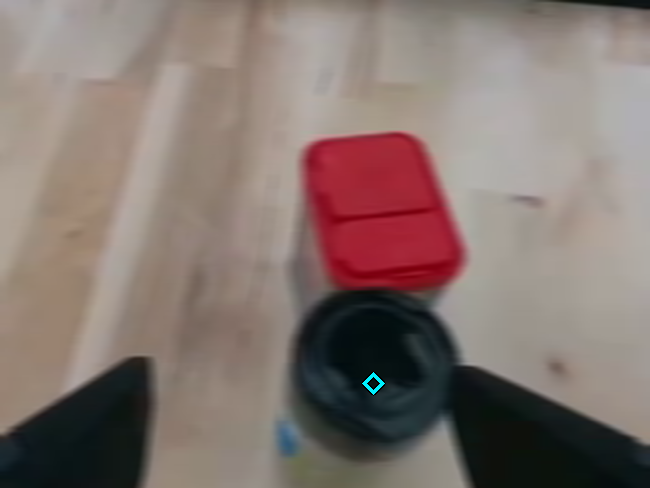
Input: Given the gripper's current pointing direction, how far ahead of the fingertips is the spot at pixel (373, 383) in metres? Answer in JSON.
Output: {"value_m": 0.036}
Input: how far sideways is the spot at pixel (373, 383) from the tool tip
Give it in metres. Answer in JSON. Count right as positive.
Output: {"right_m": 0.021}
